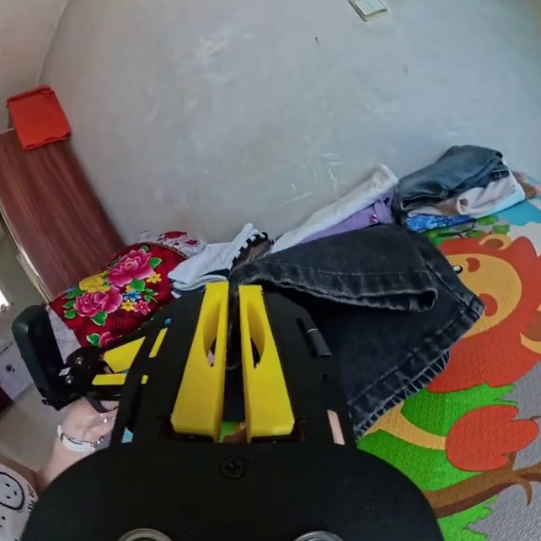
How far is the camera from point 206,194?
1.208 metres

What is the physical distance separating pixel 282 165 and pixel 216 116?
0.393m

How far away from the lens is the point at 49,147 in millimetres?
1187

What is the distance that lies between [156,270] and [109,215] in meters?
1.036

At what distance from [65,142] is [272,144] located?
1.781m

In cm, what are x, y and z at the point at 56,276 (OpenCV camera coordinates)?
(-143.8, 2.3, 118.2)

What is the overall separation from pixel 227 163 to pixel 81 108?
1365 mm

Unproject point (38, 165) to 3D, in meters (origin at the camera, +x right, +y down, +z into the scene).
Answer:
(-1.677, -0.833, 1.106)

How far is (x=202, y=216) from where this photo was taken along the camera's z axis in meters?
1.299

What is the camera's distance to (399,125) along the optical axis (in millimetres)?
719

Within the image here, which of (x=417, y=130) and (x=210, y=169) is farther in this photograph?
(x=210, y=169)

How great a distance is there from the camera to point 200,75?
85.3 cm

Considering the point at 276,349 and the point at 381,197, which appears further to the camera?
the point at 381,197

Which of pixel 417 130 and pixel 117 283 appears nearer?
pixel 417 130

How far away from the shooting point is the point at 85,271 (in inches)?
54.02

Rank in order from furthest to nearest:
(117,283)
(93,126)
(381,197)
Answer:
(93,126), (117,283), (381,197)

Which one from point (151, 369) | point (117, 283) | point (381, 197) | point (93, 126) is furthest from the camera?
point (93, 126)

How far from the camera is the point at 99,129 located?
1213mm

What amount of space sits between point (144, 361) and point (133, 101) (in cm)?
157.6

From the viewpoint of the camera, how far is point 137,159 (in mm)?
1249

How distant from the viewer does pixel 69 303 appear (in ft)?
2.874

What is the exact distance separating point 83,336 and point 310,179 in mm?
1142

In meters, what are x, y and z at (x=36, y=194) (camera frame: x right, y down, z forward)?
(-1.629, -0.588, 1.100)
